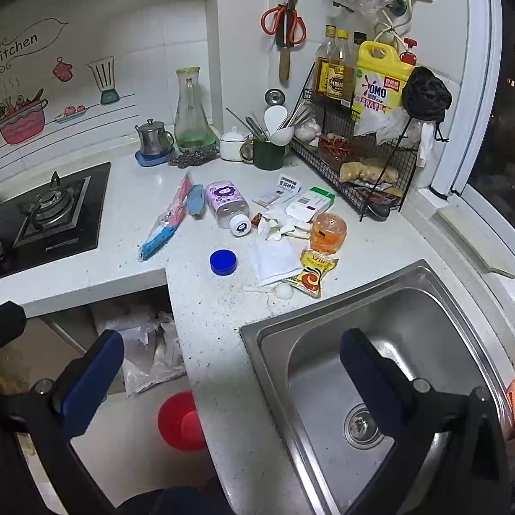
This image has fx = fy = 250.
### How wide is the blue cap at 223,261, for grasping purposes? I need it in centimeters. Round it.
approx. 4 cm

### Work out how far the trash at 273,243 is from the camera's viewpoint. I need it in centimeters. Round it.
approx. 43 cm

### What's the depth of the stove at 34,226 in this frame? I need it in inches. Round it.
approx. 18 in

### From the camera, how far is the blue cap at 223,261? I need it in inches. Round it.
approx. 15 in

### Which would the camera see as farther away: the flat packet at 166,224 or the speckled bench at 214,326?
the flat packet

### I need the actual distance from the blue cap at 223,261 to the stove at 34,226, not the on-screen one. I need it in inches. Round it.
approx. 18 in

